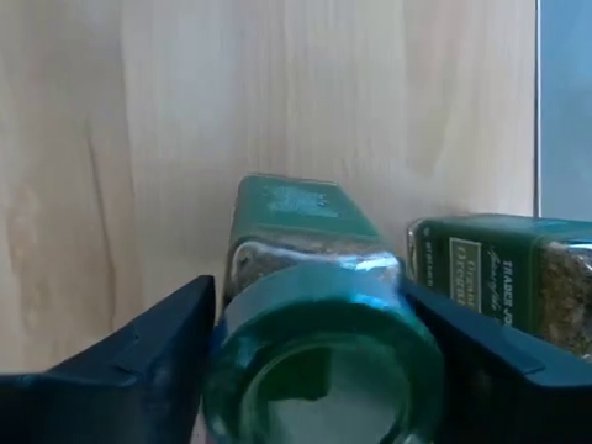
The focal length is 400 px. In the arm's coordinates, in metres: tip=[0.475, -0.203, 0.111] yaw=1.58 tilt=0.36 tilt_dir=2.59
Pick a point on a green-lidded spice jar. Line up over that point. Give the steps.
Green-lidded spice jar: at (327, 371)
Going straight down, the gripper lands at: (303, 291)
Gap right in the image ≈ -0.007 m, ignoring height (the point only appears right of the landing spot because of the viewpoint)
Gap up in the image ≈ -0.006 m
Image right, in the arm's axes = (cos(yaw), sin(yaw)) = (cos(1.58), sin(1.58)) = (-0.009, 1.000)
Image up, in the arm's axes = (-sin(yaw), cos(yaw)) = (-1.000, -0.009)
Move = gap right · image right + gap up · image up = -0.007 · (-0.009, 1.000) + (-0.006) · (-1.000, -0.009) = (0.006, -0.007) m
Goal = tip + move = (0.475, -0.203) + (0.006, -0.007) = (0.481, -0.210) m
Length of the move = √(0.006² + (-0.007)²) = 0.009 m
Already lined up (within 0.02 m)? 0.009 < 0.02, so yes
